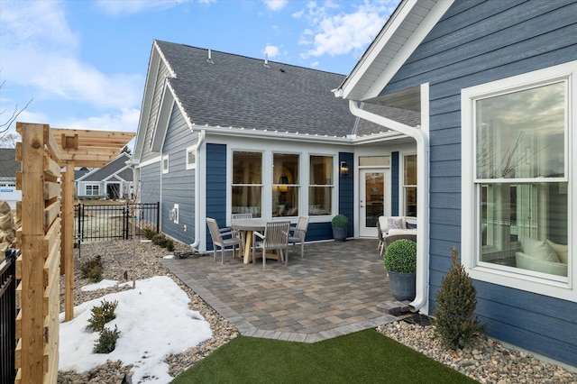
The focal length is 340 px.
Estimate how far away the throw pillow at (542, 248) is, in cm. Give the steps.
Edges: (521, 245), (556, 254)
Real span ≈ 33.6 cm
Span in pixels = √((556 - 521)² + (254 - 245)²) = 36 px
Distance = focal length × real span / span in pixels = 340 × 33.6 / 36 = 317.3 cm
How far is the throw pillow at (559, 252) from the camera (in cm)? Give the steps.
Edges: (548, 239), (565, 263)
Real span ≈ 26.0 cm
Span in pixels = √((565 - 548)² + (263 - 239)²) = 29 px
Distance = focal length × real span / span in pixels = 340 × 26.0 / 29 = 304.8 cm
